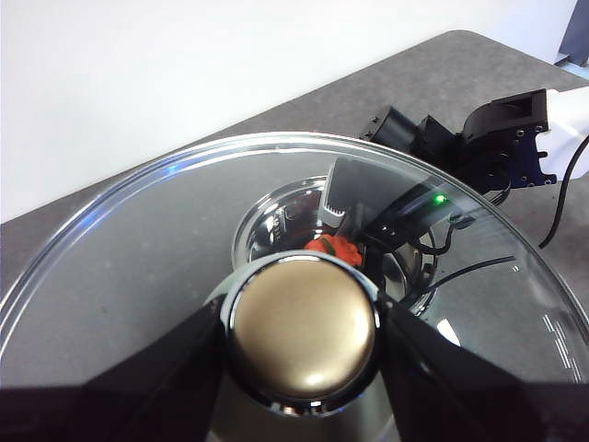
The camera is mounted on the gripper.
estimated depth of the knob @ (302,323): 4.1 in
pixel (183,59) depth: 29.9 in
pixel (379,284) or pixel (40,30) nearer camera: pixel (379,284)
